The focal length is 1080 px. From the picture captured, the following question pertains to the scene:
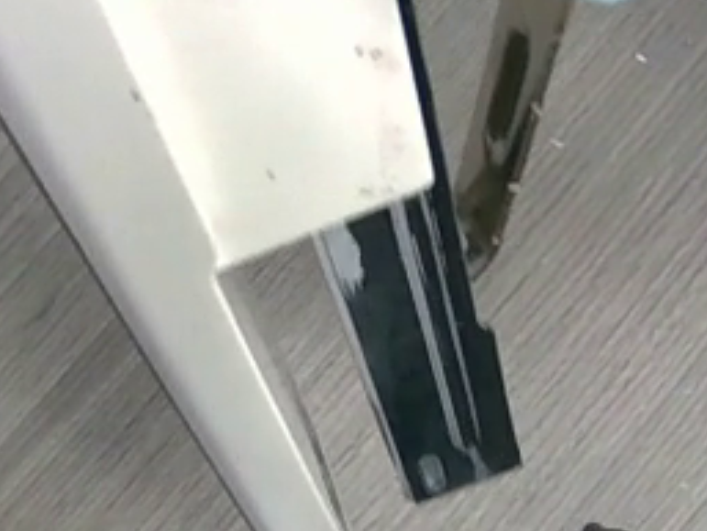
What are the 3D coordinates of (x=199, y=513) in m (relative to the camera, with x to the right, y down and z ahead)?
(-0.041, 0.066, 0.280)

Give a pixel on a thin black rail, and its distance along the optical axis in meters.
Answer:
[433, 342], 0.098 meters

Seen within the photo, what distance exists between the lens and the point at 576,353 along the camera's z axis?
11.90 inches

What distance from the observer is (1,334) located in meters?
0.28

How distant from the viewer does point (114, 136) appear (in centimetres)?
7.5

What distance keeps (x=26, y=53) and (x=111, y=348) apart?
217 mm

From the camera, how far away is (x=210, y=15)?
7.3 centimetres

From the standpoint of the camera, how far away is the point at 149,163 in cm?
7.7

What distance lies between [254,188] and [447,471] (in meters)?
0.04

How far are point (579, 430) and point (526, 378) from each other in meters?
0.02

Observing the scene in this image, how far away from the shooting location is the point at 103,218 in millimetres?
78

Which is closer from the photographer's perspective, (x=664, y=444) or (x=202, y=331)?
(x=202, y=331)

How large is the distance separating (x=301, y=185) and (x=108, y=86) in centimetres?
1.6

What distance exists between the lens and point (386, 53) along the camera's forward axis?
3.05 inches

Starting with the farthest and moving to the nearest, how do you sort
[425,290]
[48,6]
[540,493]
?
[540,493] > [425,290] > [48,6]

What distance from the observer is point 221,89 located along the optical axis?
0.08 m

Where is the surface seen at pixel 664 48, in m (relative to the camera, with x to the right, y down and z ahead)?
(0.087, -0.060, 0.317)
